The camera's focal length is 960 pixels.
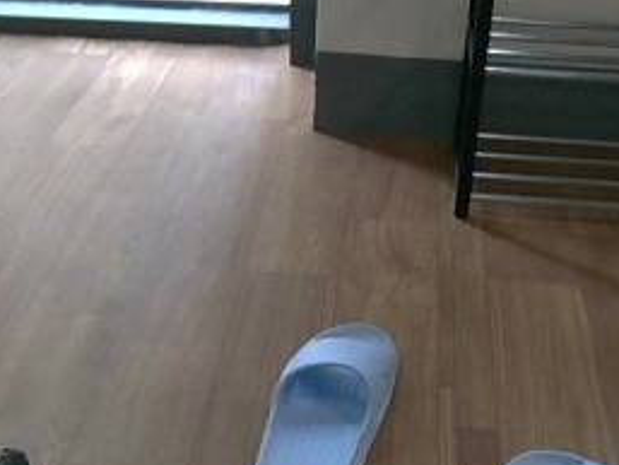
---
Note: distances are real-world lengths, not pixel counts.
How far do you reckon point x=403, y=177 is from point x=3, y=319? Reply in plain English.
Just about 52.9 centimetres.
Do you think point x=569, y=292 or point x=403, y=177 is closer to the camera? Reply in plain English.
Point x=569, y=292 is the nearer one.
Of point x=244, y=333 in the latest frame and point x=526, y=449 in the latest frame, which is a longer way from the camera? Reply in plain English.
Point x=244, y=333 in the latest frame is further.
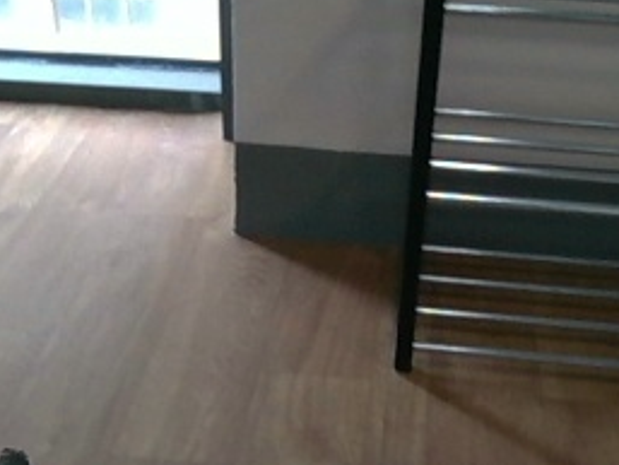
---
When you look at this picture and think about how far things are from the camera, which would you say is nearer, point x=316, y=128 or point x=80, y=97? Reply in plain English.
Point x=316, y=128.
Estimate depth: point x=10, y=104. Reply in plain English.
Estimated at 140.9 centimetres.
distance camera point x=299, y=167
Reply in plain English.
Maybe 104.4 centimetres.
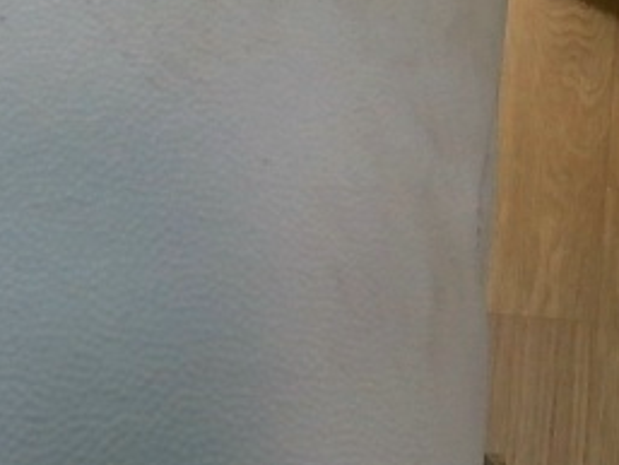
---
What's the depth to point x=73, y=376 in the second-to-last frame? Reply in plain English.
Depth: 86.5 centimetres.
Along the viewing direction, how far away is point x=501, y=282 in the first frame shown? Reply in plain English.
Looks like 101.3 centimetres.
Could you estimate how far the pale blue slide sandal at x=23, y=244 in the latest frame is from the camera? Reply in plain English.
Around 6.4 centimetres.
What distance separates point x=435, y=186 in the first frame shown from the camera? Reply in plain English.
Somewhere near 120.9 centimetres.
